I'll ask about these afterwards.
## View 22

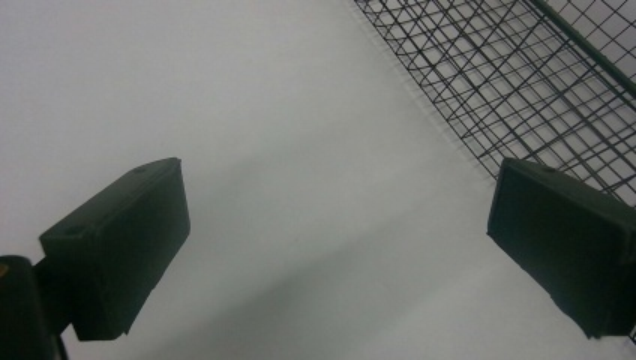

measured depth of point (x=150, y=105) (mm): 170
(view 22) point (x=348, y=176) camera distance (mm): 170
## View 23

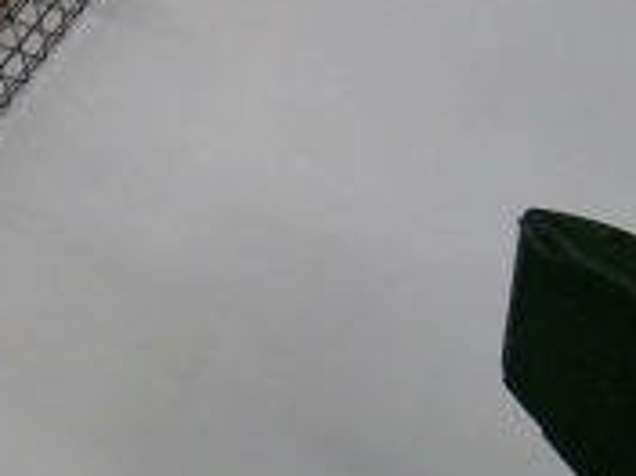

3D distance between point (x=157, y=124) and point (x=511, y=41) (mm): 137
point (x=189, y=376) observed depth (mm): 239
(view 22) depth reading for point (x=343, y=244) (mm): 154
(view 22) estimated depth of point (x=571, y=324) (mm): 153
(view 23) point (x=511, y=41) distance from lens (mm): 312
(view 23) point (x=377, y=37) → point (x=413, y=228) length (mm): 82
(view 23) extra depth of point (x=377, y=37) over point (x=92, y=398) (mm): 74
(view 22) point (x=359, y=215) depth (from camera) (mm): 161
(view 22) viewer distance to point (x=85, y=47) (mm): 180
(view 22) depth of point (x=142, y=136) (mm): 162
